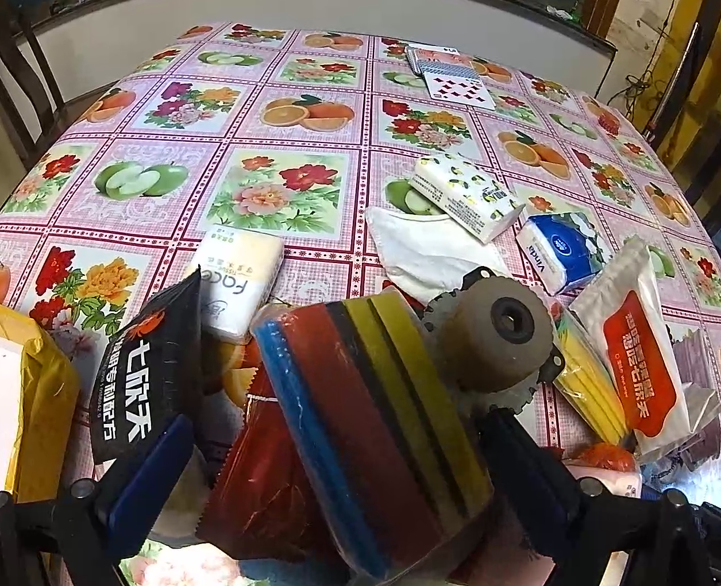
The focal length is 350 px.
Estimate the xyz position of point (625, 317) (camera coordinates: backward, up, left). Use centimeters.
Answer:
(-16.3, -1.2, -15.4)

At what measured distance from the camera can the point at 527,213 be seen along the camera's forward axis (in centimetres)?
27.1

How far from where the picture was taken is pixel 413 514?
0.270 ft

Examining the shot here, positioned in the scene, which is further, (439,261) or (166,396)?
(439,261)

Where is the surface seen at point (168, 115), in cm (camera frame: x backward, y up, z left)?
(-28.8, 18.3, 18.9)

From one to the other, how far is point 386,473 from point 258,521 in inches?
1.71

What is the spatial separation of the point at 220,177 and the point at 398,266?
16.1 cm

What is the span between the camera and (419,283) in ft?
0.635

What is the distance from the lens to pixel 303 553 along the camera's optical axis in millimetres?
88

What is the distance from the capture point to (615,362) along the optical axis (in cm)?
16.6

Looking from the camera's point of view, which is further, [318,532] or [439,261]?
[439,261]

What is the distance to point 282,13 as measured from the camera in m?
0.916

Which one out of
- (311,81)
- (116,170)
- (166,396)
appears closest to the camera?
(166,396)

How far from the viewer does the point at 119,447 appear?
105mm

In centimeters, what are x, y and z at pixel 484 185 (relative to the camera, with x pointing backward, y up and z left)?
(-23.4, 7.7, -8.8)

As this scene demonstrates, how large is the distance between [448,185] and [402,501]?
0.651ft

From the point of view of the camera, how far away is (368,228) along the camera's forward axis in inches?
8.82

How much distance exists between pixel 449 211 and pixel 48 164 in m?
0.373

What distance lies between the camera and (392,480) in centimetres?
8.5

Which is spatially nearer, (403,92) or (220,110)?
(220,110)

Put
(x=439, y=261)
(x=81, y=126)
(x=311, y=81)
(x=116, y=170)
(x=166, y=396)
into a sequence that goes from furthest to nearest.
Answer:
(x=311, y=81)
(x=81, y=126)
(x=116, y=170)
(x=439, y=261)
(x=166, y=396)

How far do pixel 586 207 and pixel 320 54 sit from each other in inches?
15.53

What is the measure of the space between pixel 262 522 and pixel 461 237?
20.7 cm
